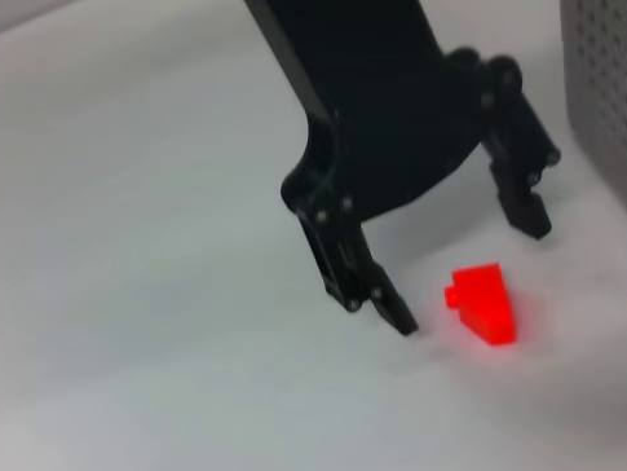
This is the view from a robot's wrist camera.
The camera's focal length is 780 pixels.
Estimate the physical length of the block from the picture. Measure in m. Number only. 0.033
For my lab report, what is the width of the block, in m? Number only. 0.023
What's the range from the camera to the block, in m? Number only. 0.310
